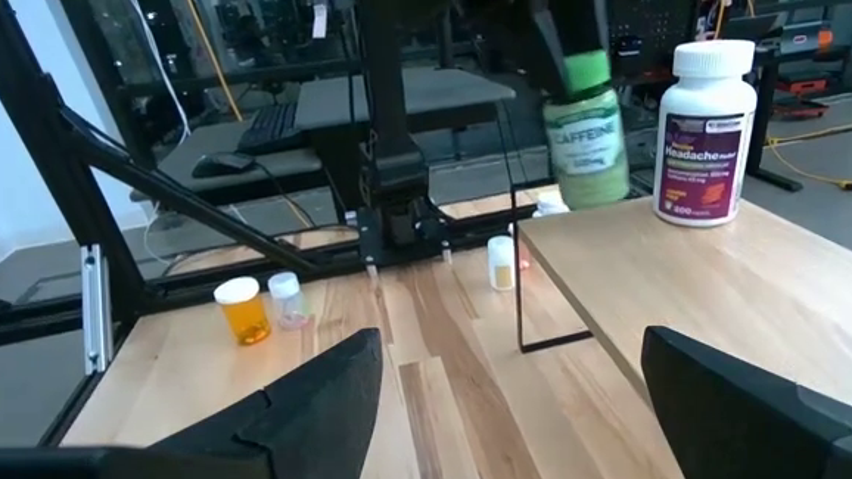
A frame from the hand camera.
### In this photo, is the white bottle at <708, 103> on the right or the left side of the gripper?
right

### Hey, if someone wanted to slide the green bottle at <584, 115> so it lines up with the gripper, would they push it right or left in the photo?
left

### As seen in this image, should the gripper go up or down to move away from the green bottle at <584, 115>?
down

